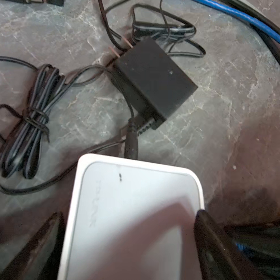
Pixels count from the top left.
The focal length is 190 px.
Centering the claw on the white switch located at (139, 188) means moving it 0.6 cm to the right and 1.3 cm up.
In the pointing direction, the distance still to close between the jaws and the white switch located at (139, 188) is 0.8 cm.
